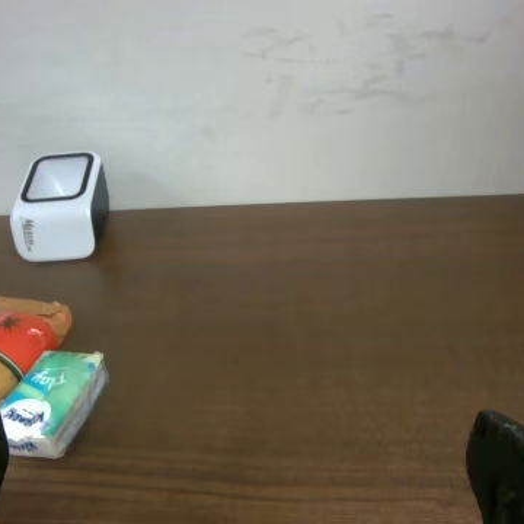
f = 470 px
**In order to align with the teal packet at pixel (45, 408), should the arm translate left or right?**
left

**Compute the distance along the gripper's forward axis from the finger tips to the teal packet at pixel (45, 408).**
6.3 inches

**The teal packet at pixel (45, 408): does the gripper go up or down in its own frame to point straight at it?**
down

